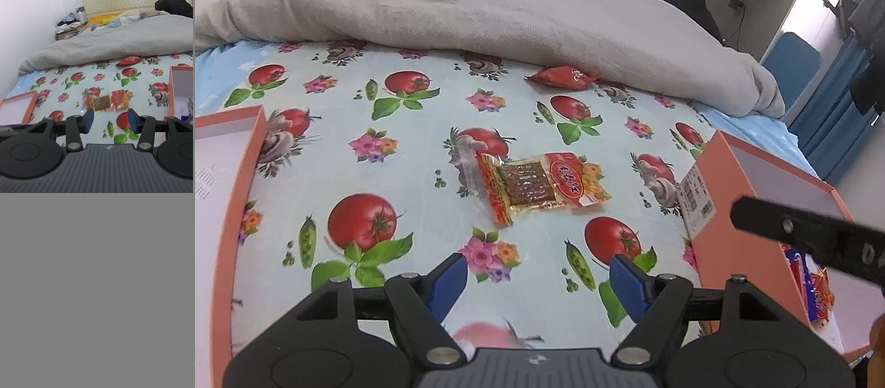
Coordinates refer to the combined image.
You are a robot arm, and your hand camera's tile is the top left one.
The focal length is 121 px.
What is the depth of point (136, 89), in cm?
43.2
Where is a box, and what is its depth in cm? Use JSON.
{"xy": [172, 92], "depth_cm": 24.5}
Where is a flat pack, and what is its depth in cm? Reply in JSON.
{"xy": [108, 102], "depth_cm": 40.6}
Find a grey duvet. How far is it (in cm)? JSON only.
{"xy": [124, 43], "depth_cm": 59.3}
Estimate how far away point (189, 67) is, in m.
0.29
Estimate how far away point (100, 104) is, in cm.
40.8
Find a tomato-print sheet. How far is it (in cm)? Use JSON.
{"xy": [76, 98], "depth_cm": 45.5}
